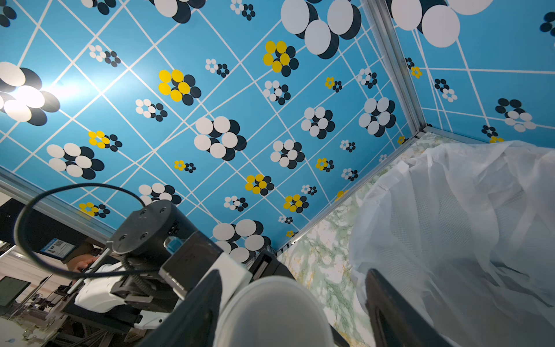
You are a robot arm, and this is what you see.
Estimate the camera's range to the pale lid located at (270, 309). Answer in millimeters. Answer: 92 mm.
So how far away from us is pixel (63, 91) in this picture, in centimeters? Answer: 45.4 cm.
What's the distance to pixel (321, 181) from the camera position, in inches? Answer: 28.2 in.
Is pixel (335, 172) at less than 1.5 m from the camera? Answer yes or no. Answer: Yes.
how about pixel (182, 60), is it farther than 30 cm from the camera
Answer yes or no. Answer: Yes.
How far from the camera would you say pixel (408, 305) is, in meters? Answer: 0.071 m.
